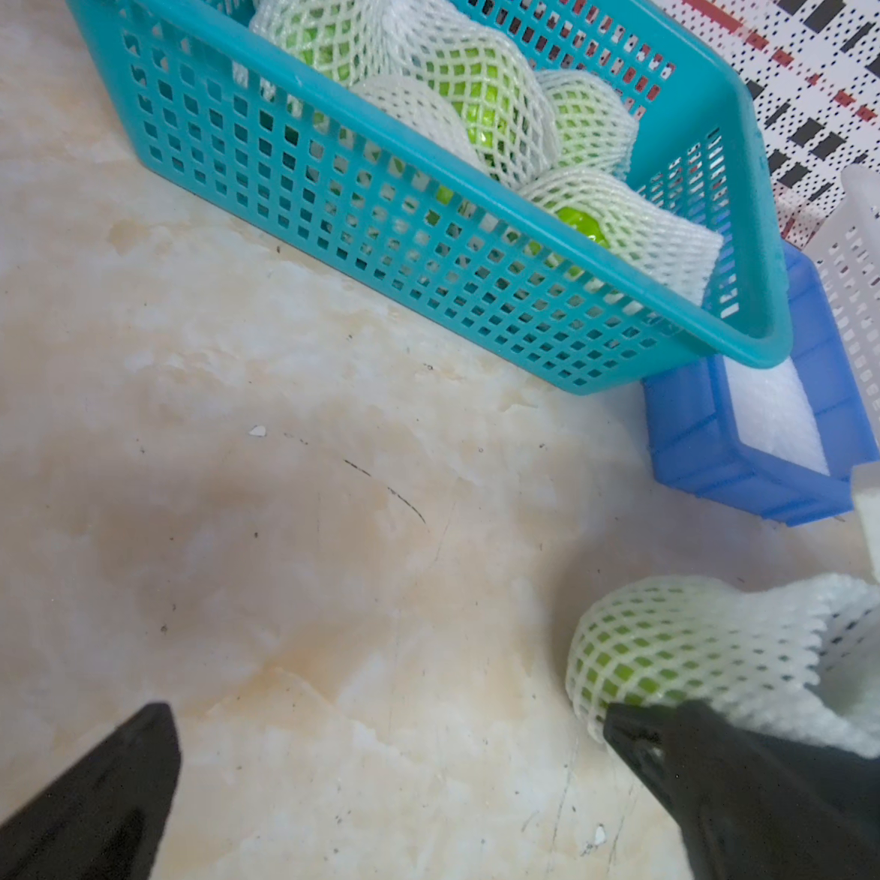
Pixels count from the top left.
### Is the separation between the netted custard apple at (x=650, y=663) and the tool tip below 5.6 cm?
a: No b: Yes
a

